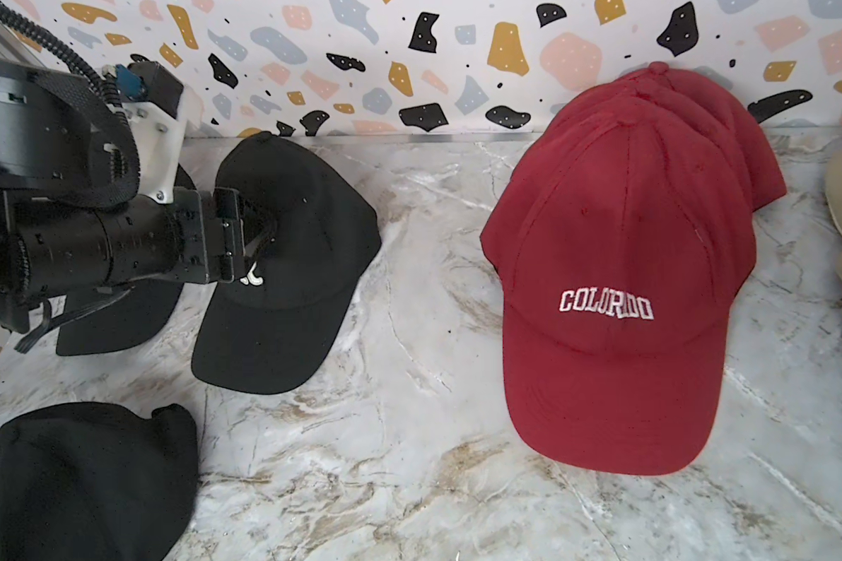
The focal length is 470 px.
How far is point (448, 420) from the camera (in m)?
0.402
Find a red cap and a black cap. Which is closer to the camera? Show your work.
Red cap: at (616, 236), depth ~ 32.7 cm
Black cap: at (276, 316), depth ~ 47.1 cm
Depths: 32.7 < 47.1
Answer: red cap
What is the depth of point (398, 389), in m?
0.426
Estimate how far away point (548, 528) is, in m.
0.347
